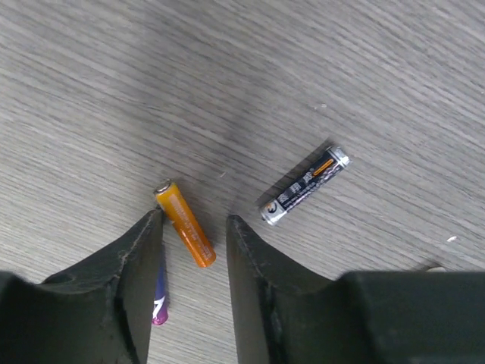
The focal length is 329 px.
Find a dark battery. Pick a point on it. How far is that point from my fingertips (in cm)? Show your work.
Where the fingertips would meet: pixel (192, 220), depth ≈ 14.9 cm
Dark battery: pixel (304, 184), depth ≈ 13.4 cm
Ahead = object depth − fingertip depth = 13.4 − 14.9 = -1.5 cm
Right of the fingertips ≈ 4.6 cm
Down from the fingertips ≈ -1.6 cm
Straight-line distance = √(ahead² + right² + down²) = √((-1.5)² + 4.6² + (-1.6)²) = 5.1 cm
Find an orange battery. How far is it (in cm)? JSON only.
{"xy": [184, 223], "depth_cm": 14.7}
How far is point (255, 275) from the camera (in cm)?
7.8
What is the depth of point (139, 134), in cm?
13.6
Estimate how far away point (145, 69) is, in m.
0.12
